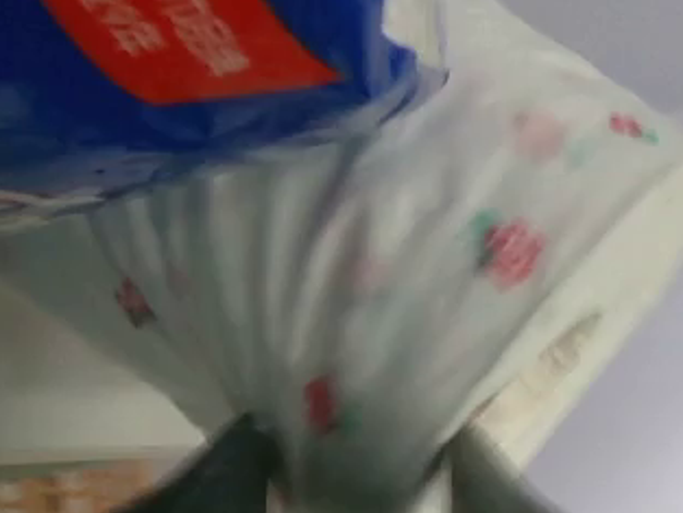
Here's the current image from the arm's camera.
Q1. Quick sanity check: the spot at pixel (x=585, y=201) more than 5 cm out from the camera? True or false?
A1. true

